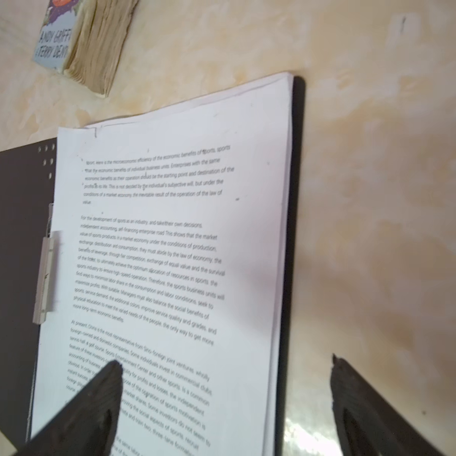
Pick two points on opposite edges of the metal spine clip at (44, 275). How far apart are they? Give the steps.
Physical size: about 11.0 cm
Edges: (38, 324), (53, 205)
Apparent size = sqrt((53 - 38)^2 + (324 - 205)^2) = 120 px
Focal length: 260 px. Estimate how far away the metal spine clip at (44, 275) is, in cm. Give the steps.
Depth = focal length * physical size / apparent size = 260 * 11.0 / 120 = 23.8 cm
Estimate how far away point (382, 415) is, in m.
0.066
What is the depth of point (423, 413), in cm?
10.4
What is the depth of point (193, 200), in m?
0.171
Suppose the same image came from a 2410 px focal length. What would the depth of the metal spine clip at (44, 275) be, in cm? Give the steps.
Depth = focal length * physical size / apparent size = 2410 * 11.0 / 120 = 220.9 cm
